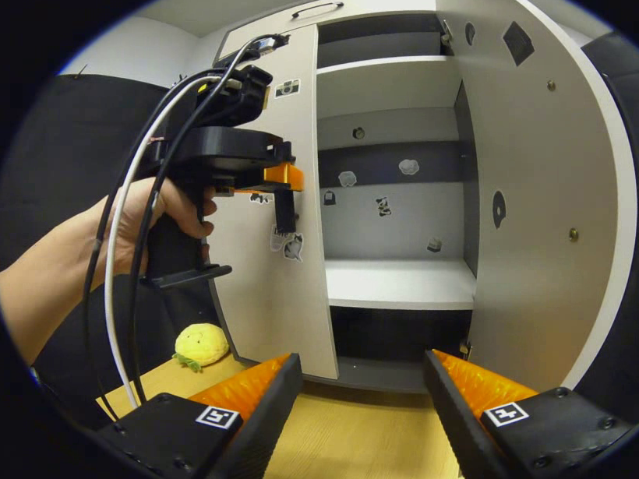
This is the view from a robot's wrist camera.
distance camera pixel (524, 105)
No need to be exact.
About 11 cm from the camera.
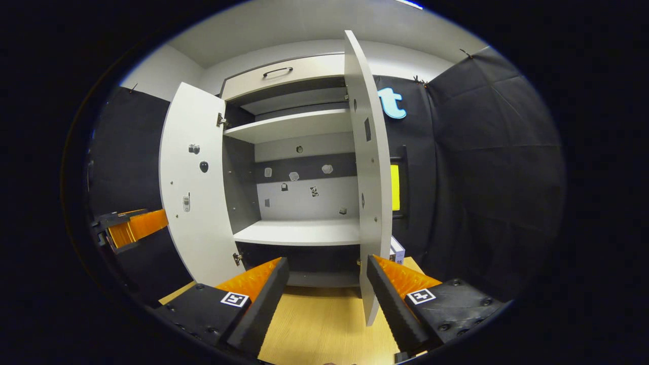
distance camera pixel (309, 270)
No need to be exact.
About 58 cm from the camera.
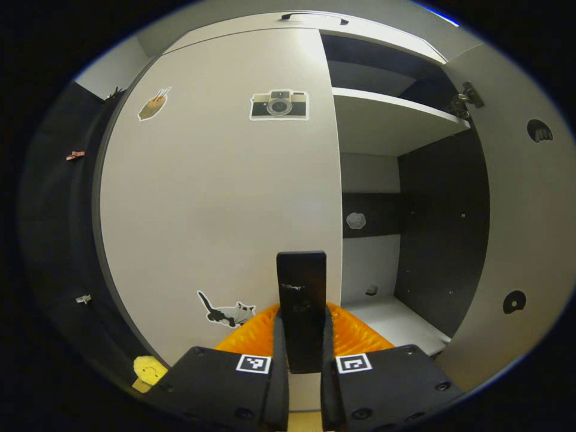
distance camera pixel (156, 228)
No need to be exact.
About 14 cm from the camera.
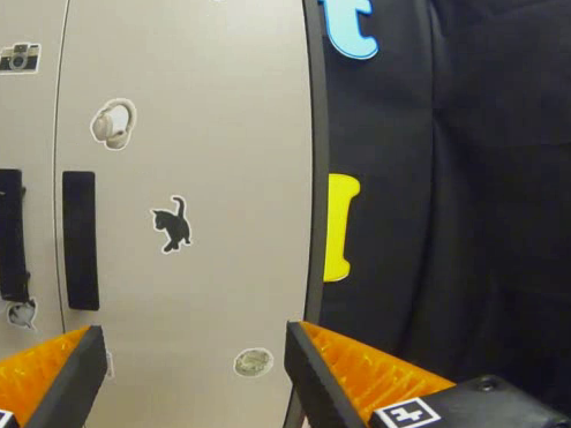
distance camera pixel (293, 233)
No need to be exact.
About 35 cm from the camera.
